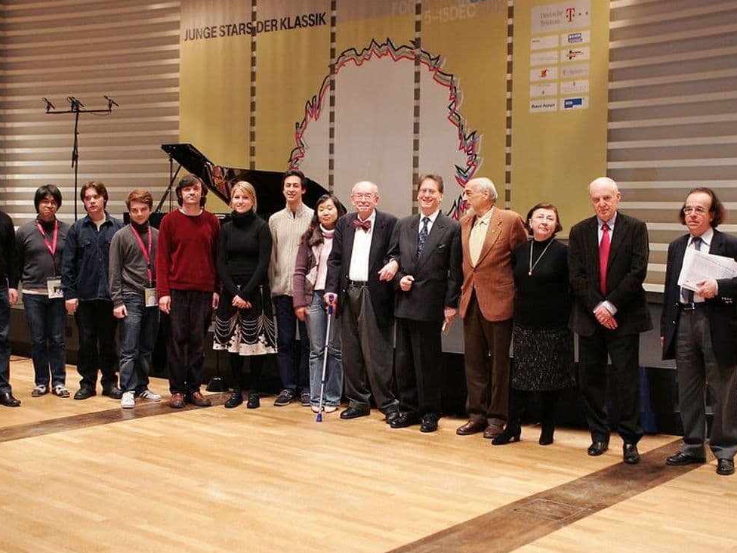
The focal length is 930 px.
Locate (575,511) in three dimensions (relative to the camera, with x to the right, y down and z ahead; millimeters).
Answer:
(887, 1011, 4008)

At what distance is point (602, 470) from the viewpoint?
4.74 meters

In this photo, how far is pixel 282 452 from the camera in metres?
5.08

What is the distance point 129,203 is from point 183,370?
1.22 metres

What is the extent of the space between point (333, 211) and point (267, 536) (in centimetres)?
285

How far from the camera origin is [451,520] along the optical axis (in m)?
3.86

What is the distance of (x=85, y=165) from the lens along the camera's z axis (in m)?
11.1

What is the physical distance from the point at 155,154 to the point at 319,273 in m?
5.47

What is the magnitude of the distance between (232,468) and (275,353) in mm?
1829

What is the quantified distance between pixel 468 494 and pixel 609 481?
0.75 meters

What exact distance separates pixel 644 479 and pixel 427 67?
5580 mm

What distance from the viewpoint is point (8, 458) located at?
4856 millimetres

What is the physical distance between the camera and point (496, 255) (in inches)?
210

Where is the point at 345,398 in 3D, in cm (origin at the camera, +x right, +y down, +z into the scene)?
(-16, 86, 656)

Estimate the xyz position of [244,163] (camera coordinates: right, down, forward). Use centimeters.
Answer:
(-140, -127, 1044)

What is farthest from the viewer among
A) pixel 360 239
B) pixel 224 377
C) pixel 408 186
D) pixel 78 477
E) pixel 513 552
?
pixel 408 186

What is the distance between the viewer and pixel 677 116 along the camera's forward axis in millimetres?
7778

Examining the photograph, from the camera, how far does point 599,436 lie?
508 cm

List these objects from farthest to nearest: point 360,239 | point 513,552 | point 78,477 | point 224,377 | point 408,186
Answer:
point 408,186 → point 224,377 → point 360,239 → point 78,477 → point 513,552

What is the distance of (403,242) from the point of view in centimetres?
571

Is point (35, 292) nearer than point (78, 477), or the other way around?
point (78, 477)

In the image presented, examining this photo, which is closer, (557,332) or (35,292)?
(557,332)

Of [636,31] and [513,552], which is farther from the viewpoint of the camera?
[636,31]
